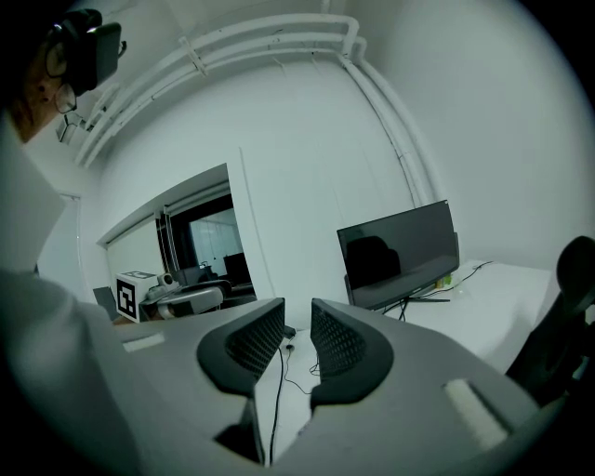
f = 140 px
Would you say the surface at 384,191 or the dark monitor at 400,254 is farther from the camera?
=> The surface at 384,191
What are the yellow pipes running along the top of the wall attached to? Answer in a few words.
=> The pipes are white, along the wall.
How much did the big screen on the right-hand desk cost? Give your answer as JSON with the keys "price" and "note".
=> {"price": null, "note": "The price can't be told from the photo."}
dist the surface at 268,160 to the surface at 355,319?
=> 87.4 cm
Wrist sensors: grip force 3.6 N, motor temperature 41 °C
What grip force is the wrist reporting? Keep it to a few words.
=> 3.6 N
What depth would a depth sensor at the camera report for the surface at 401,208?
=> 75.2 cm
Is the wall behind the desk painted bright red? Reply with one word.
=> No
